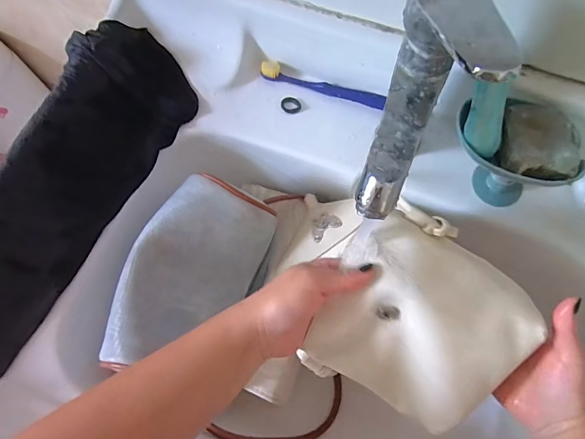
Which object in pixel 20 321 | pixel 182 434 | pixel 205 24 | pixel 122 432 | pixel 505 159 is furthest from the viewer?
pixel 205 24

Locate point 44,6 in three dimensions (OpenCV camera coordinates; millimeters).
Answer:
(-342, -295, 545)

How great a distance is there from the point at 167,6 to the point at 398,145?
0.30 meters

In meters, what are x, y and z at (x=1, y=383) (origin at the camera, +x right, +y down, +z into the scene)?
(-0.248, 0.140, 0.337)

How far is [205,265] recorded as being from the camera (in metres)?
0.38

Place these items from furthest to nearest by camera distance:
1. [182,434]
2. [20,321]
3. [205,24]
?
[205,24] > [20,321] > [182,434]

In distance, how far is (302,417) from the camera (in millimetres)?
395

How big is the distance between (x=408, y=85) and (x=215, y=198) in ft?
0.66

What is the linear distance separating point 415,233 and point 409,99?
0.335 feet

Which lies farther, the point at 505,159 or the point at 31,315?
the point at 31,315

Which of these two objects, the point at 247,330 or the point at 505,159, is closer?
the point at 247,330

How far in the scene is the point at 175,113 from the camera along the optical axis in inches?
16.46

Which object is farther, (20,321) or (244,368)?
(20,321)

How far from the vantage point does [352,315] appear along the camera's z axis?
0.955 feet

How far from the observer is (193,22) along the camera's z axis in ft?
1.33

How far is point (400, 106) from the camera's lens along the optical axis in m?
0.27

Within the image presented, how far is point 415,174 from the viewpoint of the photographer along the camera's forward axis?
399 millimetres

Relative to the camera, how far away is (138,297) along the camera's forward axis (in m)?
0.35

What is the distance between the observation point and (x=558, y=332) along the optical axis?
0.921 ft

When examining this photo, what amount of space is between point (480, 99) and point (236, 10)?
9.88 inches

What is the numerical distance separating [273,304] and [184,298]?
0.442 ft

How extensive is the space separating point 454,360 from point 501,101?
0.21 meters

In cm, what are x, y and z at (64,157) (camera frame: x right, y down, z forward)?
(-21.7, -5.9, 37.6)
